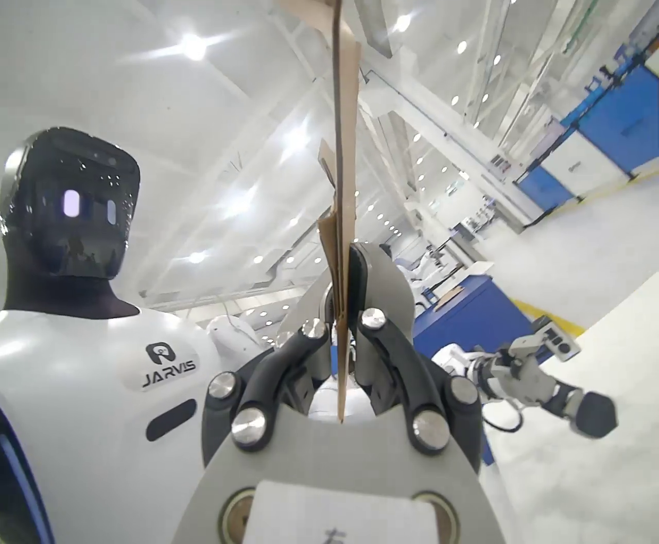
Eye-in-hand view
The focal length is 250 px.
Query: Give me the range from the camera to the spot at <531, 402>. Measure in meters.
Result: 0.321 m
Query: Is it more than 0.91 m from the camera to the spot at <473, 306>? Write 1 for yes and 0 for no.
Result: 1
Query: Q: distance between the spot at <491, 387> and the spot at <563, 508>? Measure in meters.
Result: 0.180 m
Query: How far apart are the spot at <128, 369> and the spot at <473, 306> in real space, point to point? Measure in meters.
Result: 1.292 m
Query: Estimate how far from the lens the spot at <132, 354> is. Measure in meters.
Result: 0.259 m
